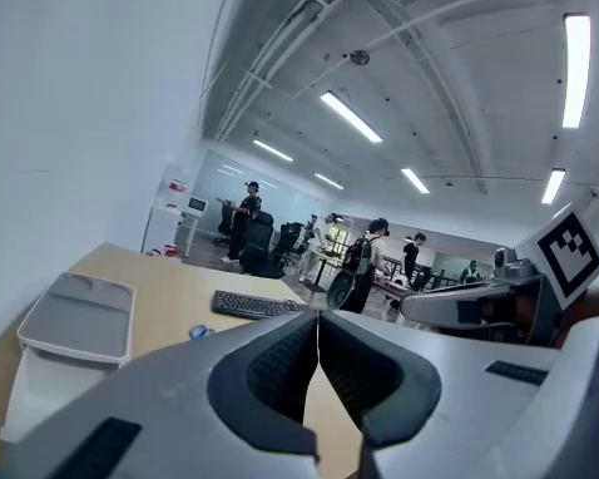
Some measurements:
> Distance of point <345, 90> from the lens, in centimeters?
approximately 264.3 centimeters
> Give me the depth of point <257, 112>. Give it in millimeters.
approximately 4433 millimeters
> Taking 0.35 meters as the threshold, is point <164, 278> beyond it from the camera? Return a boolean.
true
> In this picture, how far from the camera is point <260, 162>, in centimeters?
approximately 519.9 centimeters
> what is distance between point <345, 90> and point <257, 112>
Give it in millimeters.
approximately 2780 millimeters
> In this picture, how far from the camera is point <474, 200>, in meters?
approximately 3.656 meters
